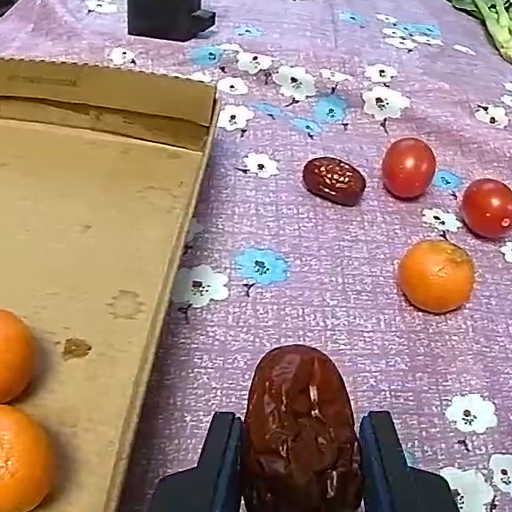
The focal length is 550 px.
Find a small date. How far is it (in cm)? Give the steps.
Pixel: (334, 178)
Edges: (302, 169), (364, 192)
Apparent size = √((364 - 302)² + (192 - 169)²) = 66 px
True size ≈ 3.3 cm
Distance from the camera = focal length · true size / apparent size = 550 · 3.3 / 66 = 27.5 cm
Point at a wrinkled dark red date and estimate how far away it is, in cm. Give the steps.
Pixel: (300, 441)
Edges: (241, 442), (358, 442)
Apparent size = 358 - 241 = 117 px
True size ≈ 2.4 cm
Distance from the camera = focal length · true size / apparent size = 550 · 2.4 / 117 = 11.3 cm
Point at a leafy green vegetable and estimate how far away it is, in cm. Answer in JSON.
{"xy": [492, 15], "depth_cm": 47.9}
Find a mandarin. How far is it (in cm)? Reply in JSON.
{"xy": [434, 275], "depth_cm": 22.0}
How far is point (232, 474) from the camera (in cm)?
10.1
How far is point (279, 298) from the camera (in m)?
0.23
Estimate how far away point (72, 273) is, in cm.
21.3
